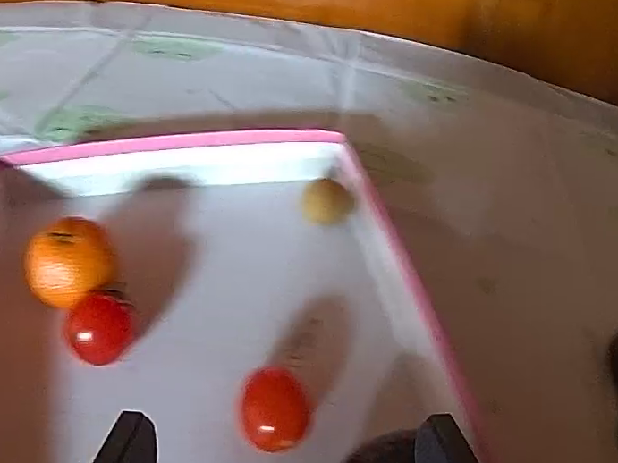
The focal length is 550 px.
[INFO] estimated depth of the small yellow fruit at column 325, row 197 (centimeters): 26
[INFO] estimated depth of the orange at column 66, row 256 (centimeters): 20
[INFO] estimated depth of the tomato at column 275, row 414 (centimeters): 18
